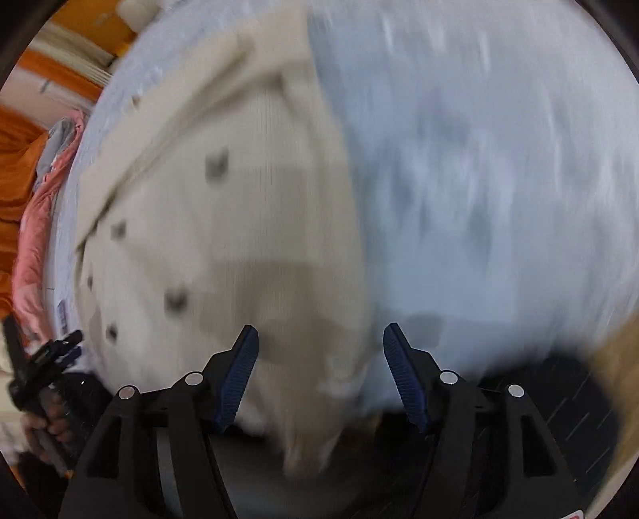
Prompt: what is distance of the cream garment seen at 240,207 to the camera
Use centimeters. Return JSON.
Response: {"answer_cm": 17.4}

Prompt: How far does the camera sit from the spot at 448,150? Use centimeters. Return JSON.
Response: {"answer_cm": 13.7}

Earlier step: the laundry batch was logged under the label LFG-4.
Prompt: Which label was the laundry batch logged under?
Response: The laundry batch was logged under LFG-4.

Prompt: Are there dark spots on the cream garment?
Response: Yes, the cream garment has several dark spots on it.

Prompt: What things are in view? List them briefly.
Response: Cream garment, light blue sheet, pink and orange cloth, black gripper, a hand.

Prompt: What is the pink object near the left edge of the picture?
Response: It is a piece of pink cloth, likely a garment.

